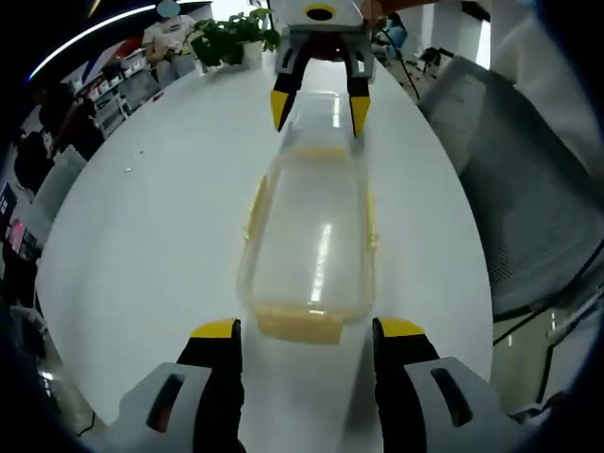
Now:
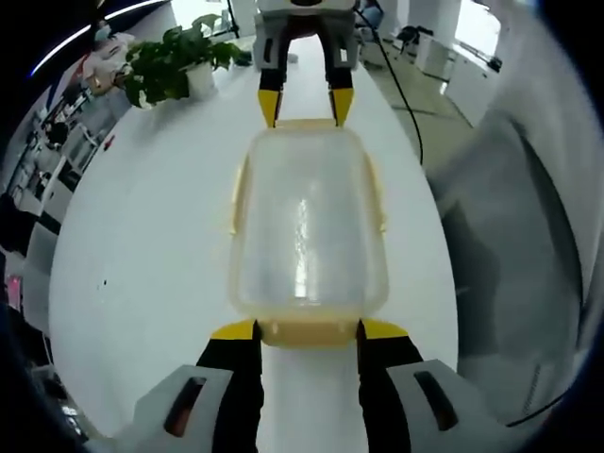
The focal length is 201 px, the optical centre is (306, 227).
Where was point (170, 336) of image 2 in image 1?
[194, 160]
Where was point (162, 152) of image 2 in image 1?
[218, 89]
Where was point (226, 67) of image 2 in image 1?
[272, 50]
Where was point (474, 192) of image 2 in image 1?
[449, 104]
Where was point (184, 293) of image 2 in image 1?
[223, 135]
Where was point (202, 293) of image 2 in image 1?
[240, 131]
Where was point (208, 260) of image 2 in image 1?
[250, 118]
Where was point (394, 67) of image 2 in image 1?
[417, 86]
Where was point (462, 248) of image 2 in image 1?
[449, 140]
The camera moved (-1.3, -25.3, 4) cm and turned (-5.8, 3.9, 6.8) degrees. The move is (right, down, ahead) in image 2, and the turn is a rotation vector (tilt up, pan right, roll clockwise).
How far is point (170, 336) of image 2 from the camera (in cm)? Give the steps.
Match in image 1: (194, 160)
Lens distortion: too large to triangulate
Estimated depth ≈ 19.5 cm
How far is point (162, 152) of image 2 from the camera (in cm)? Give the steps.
Match in image 1: (218, 89)
Lens distortion: too large to triangulate
Estimated depth ≈ 35.7 cm
